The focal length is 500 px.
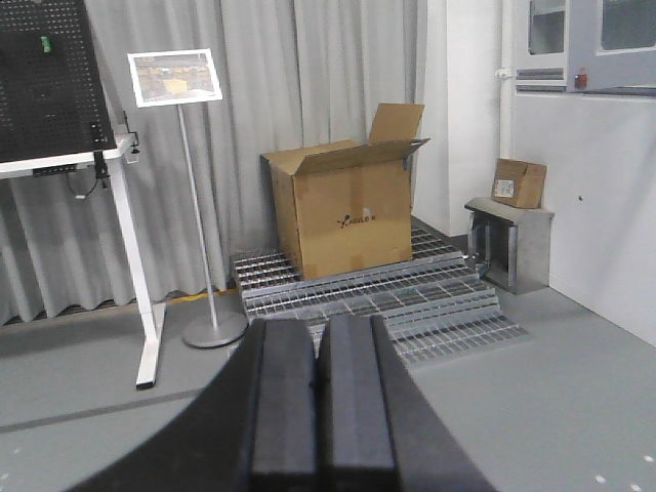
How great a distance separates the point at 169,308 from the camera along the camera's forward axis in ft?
7.85

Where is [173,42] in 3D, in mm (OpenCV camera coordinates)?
(-611, -772, 2169)

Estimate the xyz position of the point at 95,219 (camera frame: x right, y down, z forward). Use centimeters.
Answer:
(-99.8, -1.6, 229.3)

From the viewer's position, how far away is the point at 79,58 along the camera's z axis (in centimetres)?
153.0

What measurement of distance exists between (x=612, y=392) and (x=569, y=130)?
993 mm

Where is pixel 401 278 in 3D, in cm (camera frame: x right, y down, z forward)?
(35.2, 23.0, 211.1)

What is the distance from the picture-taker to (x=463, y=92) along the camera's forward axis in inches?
98.10

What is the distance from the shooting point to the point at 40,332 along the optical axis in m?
2.27

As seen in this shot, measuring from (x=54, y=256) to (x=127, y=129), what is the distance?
733mm

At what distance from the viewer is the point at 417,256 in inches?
86.98

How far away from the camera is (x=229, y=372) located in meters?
0.09

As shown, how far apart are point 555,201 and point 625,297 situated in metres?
0.48

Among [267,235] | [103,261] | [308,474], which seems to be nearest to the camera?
[308,474]

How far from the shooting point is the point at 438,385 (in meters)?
1.67

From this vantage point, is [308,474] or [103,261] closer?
[308,474]

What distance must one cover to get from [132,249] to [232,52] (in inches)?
39.53

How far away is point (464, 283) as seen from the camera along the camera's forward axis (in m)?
2.08

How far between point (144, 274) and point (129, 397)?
1.505ft

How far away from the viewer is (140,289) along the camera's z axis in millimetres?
1968

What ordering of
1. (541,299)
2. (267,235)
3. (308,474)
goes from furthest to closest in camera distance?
(267,235) → (541,299) → (308,474)

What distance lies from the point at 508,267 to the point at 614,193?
0.55 meters

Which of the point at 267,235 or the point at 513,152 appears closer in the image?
the point at 513,152

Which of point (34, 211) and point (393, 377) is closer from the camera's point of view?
point (393, 377)
